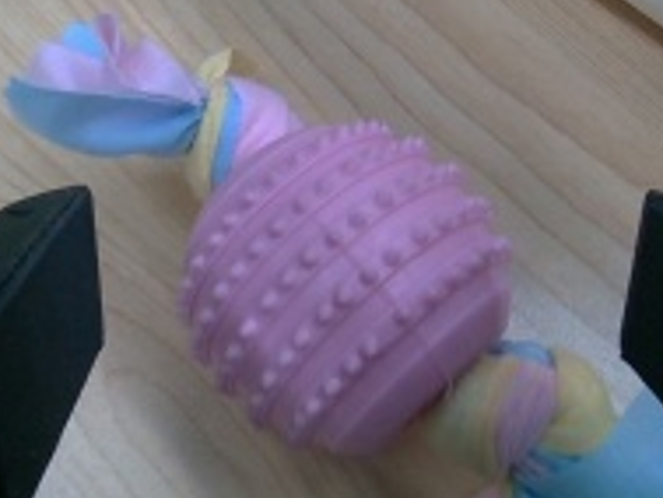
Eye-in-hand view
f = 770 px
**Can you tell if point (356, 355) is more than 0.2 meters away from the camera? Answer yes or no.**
no

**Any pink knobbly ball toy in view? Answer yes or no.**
yes

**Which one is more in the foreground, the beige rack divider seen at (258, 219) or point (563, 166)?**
I can't answer that: there isn't a beige rack divider in the photo.

